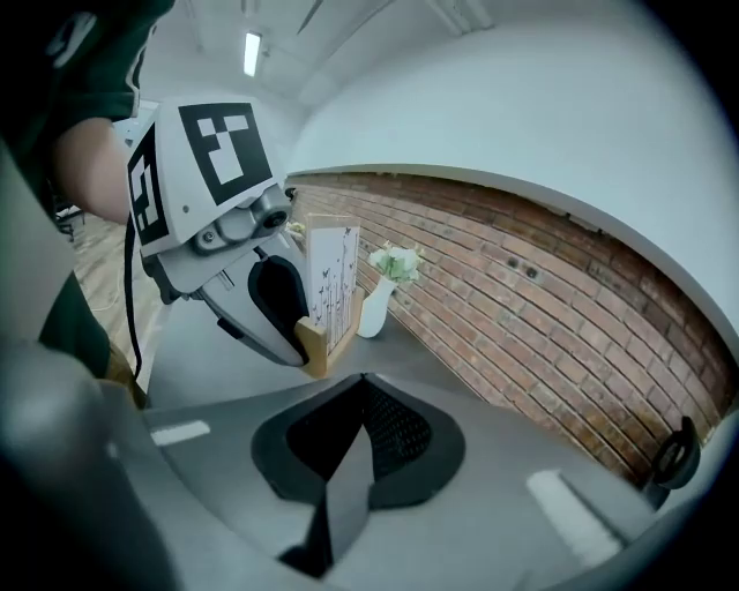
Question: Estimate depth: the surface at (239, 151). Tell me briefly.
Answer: Approximately 81 mm.

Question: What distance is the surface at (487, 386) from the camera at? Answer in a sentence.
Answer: That's 506 mm.

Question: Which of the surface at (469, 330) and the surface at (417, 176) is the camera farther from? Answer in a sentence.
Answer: The surface at (417, 176) is further away.

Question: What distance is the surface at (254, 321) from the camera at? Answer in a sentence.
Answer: The surface at (254, 321) sits about 119 mm away.

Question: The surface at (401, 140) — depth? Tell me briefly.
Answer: Looks like 772 mm.

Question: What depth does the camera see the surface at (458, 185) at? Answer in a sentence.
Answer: The camera is 665 mm from the surface at (458, 185).

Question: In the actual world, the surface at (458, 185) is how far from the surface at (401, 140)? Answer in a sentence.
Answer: I get 431 mm.

